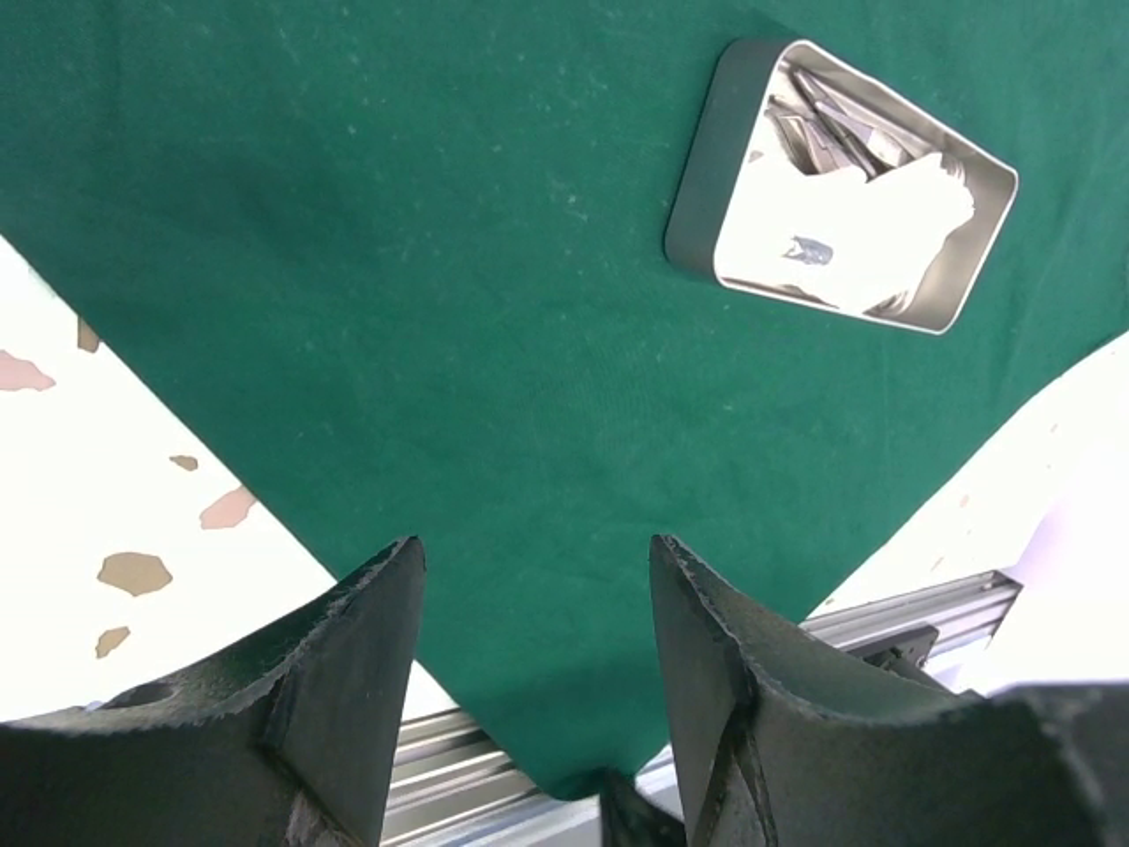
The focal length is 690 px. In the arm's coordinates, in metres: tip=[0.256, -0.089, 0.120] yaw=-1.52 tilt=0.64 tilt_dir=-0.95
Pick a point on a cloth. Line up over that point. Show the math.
Cloth: at (358, 224)
Where the gripper would land: (372, 365)
Offset right in the image ≈ 0.001 m
Offset up in the image ≈ 0.046 m
Image right, in the arm's axes = (cos(yaw), sin(yaw)) = (cos(-1.52), sin(-1.52)) = (0.051, -0.999)
Image up, in the arm's axes = (-sin(yaw), cos(yaw)) = (0.999, 0.051)
Move = offset right · image right + offset up · image up = 0.001 · (0.051, -0.999) + 0.046 · (0.999, 0.051) = (0.046, 0.001) m
Goal = tip + move = (0.256, -0.089) + (0.046, 0.001) = (0.302, -0.088) m
Distance to move = √(0.046² + 0.001²) = 0.046 m
Already lined up (within 0.02 m)? 0.046 ≥ 0.02, so no
